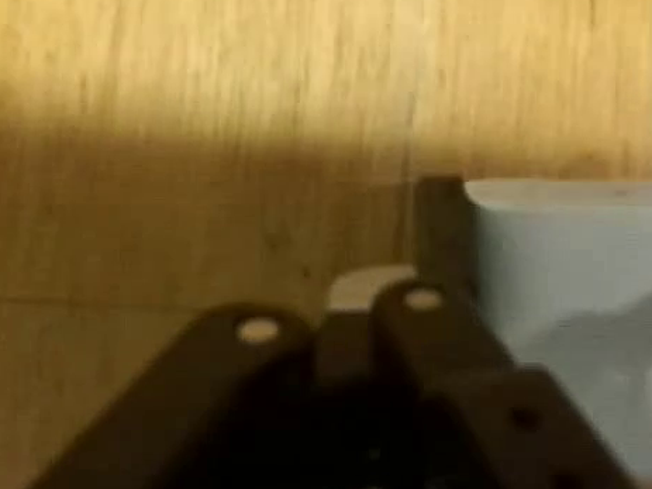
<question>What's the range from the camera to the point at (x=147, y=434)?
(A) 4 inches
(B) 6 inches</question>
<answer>A</answer>
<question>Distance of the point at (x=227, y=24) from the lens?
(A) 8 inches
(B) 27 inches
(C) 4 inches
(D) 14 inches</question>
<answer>A</answer>
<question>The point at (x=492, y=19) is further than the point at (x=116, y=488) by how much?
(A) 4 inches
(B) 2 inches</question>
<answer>A</answer>
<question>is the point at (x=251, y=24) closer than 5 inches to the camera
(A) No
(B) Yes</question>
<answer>A</answer>
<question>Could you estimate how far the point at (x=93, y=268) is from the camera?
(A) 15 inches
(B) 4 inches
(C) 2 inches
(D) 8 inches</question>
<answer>D</answer>
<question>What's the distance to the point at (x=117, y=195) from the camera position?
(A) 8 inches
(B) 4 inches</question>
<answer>A</answer>
